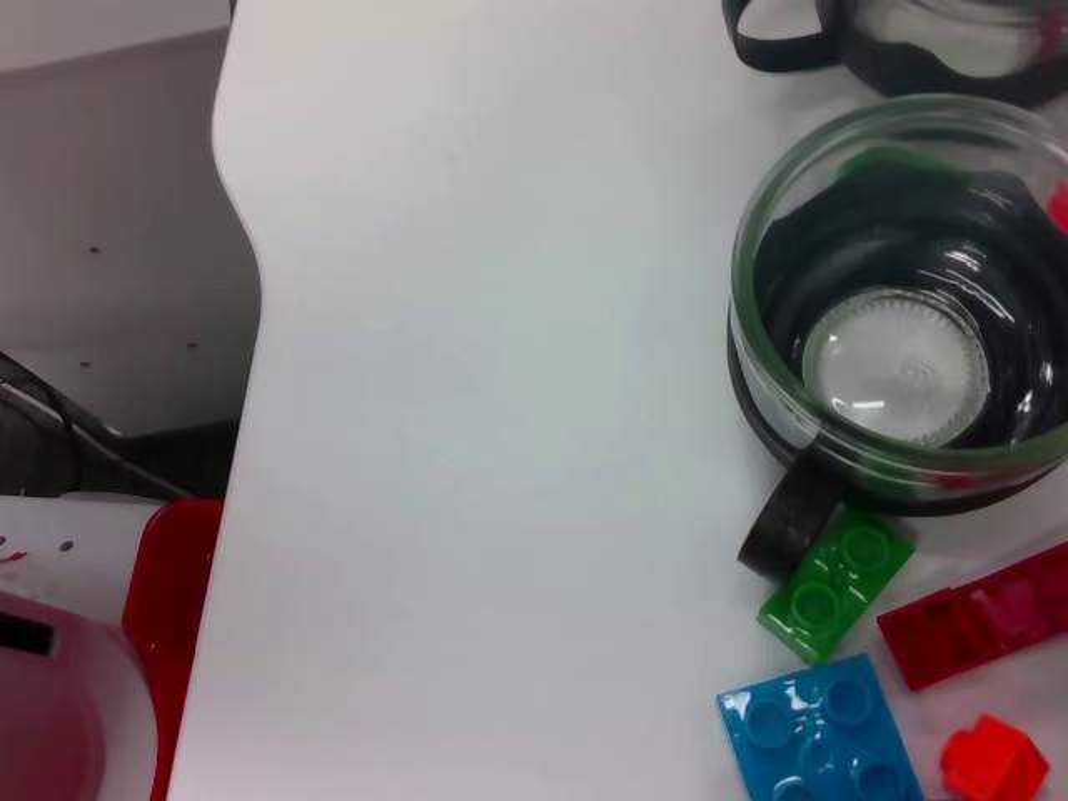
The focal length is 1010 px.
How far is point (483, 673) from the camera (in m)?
0.217
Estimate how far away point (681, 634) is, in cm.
21.4
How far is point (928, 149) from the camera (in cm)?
20.8
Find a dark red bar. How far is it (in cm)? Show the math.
Location: (947, 633)
Opposite edges: (973, 583), (1000, 655)
Span in pixels = sqrt((1000 - 973)^2 + (655 - 583)^2) = 77 px
Real span ≈ 1.5 cm
Distance from the camera = focal length * real span / span in pixels = 1010 * 1.5 / 77 = 19.7 cm
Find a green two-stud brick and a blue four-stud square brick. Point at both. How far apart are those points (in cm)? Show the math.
Green two-stud brick: pixel (855, 559), depth ≈ 20.6 cm
Blue four-stud square brick: pixel (813, 733), depth ≈ 19.7 cm
Difference across the image ≈ 3.4 cm
Depth difference = 20.6 - 19.7 = 0.9 cm
Total distance = sqrt(difference across the image^2 + depth difference^2) = sqrt(3.4^2 + 0.9^2) = 3.5 cm
